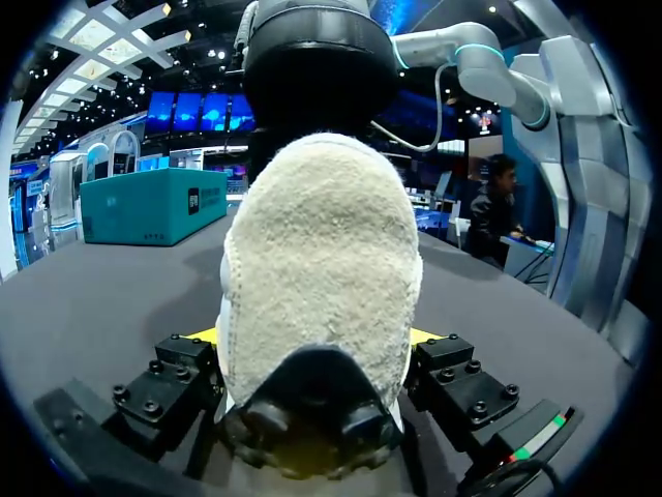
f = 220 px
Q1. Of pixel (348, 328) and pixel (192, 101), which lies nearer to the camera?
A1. pixel (348, 328)

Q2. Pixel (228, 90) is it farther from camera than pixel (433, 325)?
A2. yes

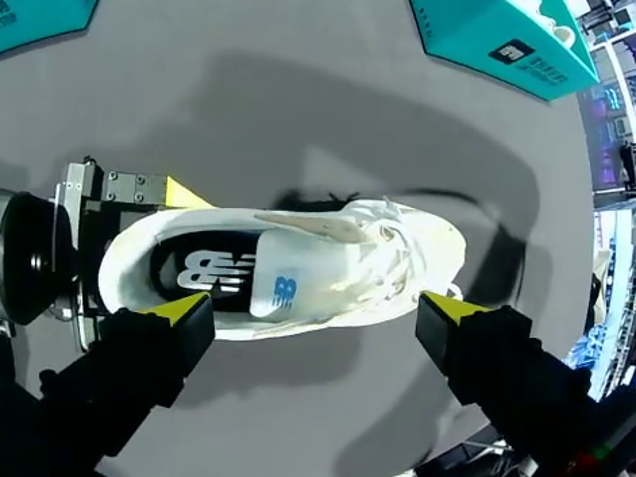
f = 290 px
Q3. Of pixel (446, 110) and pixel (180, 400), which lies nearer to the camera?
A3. pixel (180, 400)

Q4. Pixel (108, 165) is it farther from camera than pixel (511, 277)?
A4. no

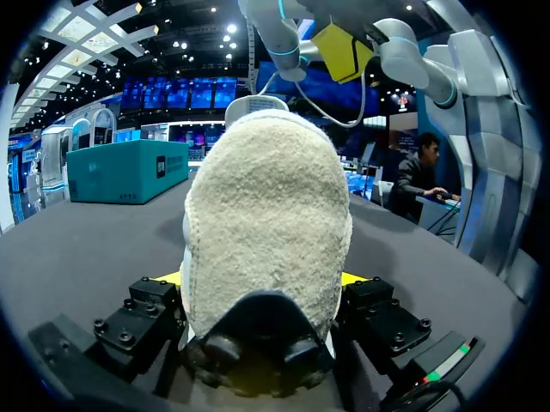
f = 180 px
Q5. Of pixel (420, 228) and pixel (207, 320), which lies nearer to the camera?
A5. pixel (207, 320)

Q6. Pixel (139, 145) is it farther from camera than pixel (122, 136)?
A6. no

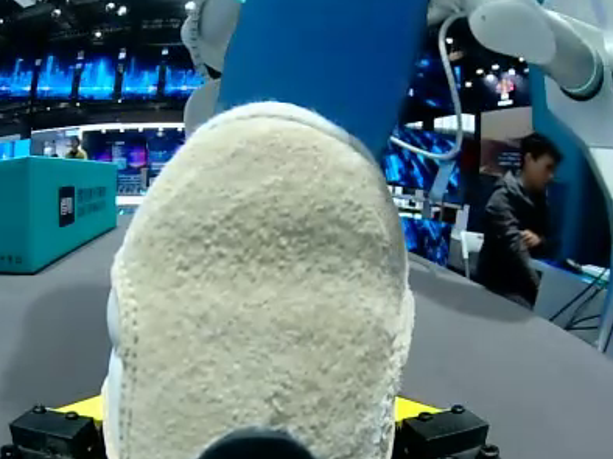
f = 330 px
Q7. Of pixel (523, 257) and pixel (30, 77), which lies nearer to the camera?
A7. pixel (523, 257)

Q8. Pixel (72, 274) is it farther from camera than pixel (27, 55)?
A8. no

